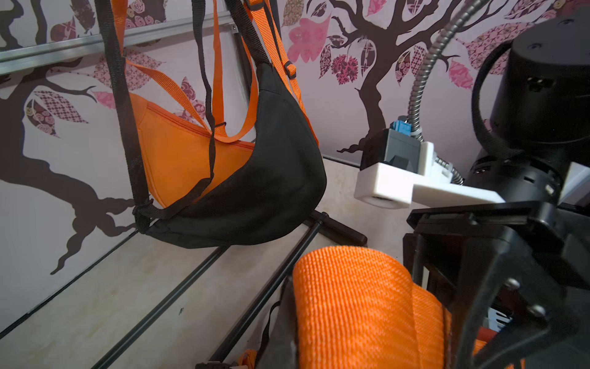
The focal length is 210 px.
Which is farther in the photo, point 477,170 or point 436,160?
point 477,170

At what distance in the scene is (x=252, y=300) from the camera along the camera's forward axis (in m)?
0.427

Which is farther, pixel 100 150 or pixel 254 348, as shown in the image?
pixel 100 150

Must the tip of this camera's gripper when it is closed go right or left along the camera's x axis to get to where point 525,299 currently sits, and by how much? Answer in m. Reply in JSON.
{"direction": "right", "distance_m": 0.110}

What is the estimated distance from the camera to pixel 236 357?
1.163 feet

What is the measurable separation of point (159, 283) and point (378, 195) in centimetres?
54.4

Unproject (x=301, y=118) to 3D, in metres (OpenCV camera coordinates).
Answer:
(0.006, -0.072, 0.270)

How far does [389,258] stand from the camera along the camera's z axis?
0.249 feet

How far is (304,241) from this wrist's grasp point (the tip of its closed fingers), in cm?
40.9

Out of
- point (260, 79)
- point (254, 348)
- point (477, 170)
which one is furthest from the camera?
point (254, 348)

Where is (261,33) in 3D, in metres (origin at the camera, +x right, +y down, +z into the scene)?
(-0.042, -0.162, 0.247)

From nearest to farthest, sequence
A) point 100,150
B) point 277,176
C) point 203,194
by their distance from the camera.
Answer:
point 277,176, point 203,194, point 100,150

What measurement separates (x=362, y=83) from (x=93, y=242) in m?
0.856

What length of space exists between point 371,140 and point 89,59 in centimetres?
65.4

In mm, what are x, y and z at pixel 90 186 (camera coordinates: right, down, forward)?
(-525, 23, 521)

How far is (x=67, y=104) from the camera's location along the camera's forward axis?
1.496 ft

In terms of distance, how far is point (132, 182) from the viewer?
0.285 metres

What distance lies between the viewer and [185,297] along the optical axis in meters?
0.443

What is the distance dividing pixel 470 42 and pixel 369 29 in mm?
227

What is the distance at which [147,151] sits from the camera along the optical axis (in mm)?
307

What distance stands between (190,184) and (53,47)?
1.326 feet

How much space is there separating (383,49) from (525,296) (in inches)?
23.37

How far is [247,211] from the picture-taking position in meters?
0.320

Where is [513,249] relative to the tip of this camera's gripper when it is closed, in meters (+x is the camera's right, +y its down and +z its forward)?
(0.109, -0.016, 0.009)

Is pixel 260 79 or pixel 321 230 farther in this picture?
pixel 321 230

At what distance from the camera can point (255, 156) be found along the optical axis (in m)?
0.252

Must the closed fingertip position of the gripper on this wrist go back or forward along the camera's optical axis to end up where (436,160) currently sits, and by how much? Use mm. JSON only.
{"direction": "forward", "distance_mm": 39}
